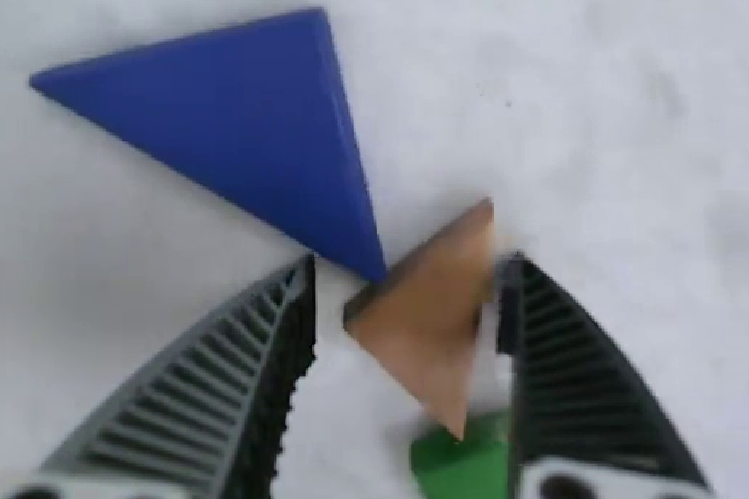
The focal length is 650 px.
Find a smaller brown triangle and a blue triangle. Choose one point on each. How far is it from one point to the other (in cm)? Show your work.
Smaller brown triangle: at (417, 322), depth ≈ 12.4 cm
Blue triangle: at (240, 106), depth ≈ 10.8 cm
Difference across the image ≈ 5.0 cm
Depth difference = 12.4 - 10.8 = 1.6 cm
Total distance = sqrt(difference across the image^2 + depth difference^2) = sqrt(5.0^2 + 1.6^2) = 5.2 cm
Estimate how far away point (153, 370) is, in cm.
9.3
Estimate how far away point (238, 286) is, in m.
0.128
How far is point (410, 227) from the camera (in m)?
0.122
